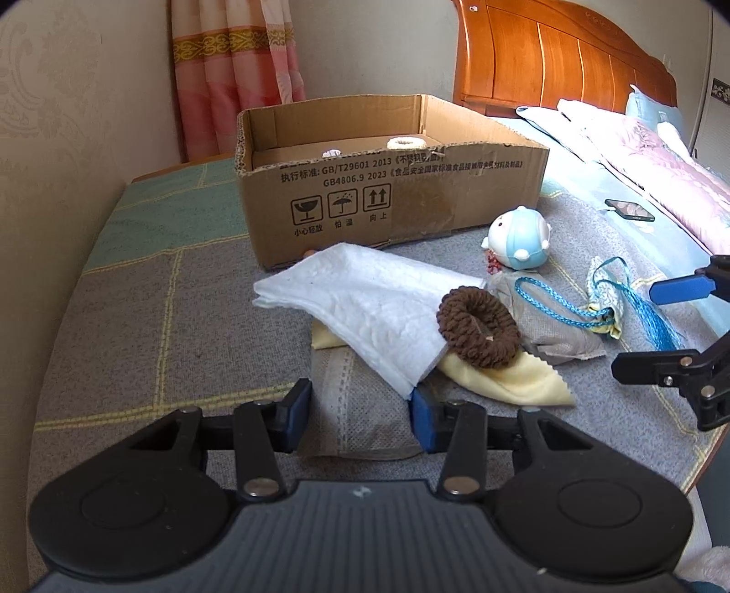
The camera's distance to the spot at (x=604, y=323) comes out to 16.9 centimeters.
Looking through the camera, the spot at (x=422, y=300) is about 17.2 centimeters away.
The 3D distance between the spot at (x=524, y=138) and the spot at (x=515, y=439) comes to 27.9 centimeters.
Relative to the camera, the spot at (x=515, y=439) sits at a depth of 8.8 centimeters.
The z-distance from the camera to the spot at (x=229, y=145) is 71.1 centimeters.
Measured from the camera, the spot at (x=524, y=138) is 25.9 centimeters away.
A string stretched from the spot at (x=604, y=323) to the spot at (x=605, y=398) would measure 4.6 centimeters.
